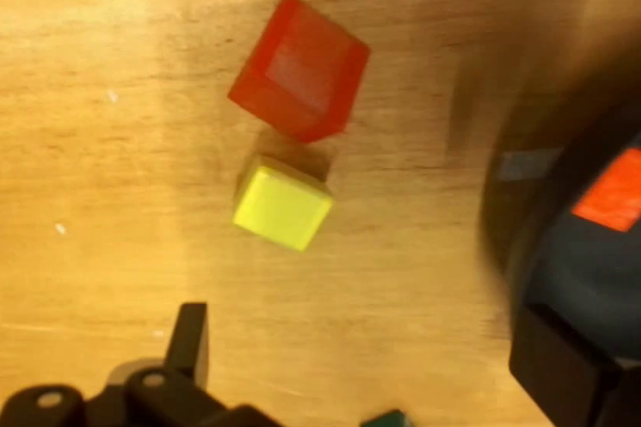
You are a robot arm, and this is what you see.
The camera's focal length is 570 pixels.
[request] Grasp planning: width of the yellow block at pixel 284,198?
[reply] about 3.6 centimetres
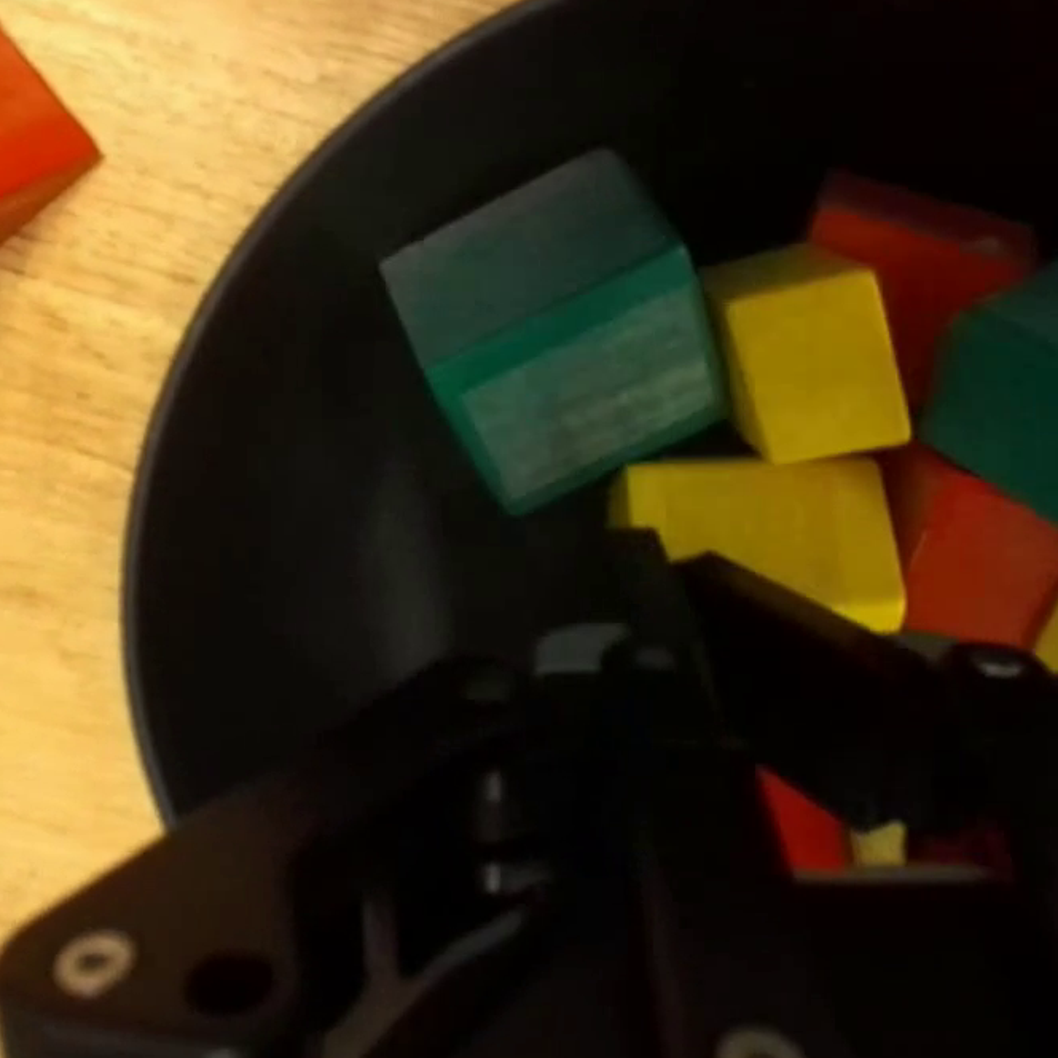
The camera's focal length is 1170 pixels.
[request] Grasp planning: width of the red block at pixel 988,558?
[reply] about 2.7 centimetres
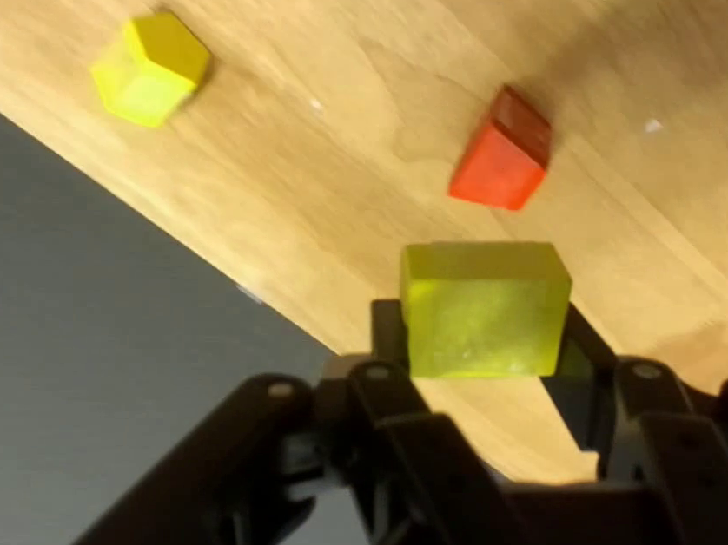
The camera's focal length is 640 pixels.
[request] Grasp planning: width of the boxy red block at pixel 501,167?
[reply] about 3.4 centimetres
